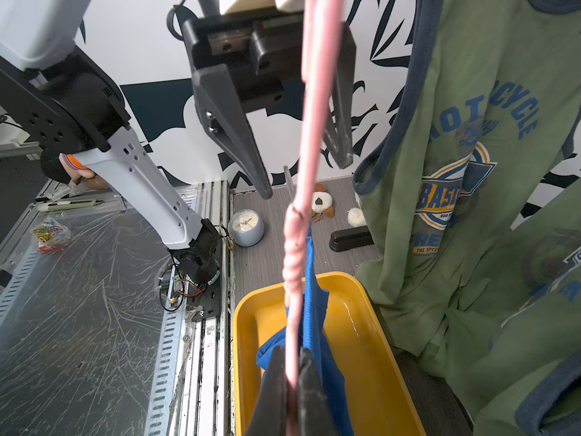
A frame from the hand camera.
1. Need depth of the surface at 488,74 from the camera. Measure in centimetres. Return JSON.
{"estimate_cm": 25}
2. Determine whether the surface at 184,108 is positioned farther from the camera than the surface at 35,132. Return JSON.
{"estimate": true}
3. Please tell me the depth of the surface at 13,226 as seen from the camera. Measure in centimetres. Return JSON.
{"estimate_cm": 73}
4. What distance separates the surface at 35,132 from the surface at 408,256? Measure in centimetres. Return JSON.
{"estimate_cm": 54}
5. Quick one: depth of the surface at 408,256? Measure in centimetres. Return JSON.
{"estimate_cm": 42}
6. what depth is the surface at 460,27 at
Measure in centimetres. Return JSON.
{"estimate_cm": 22}
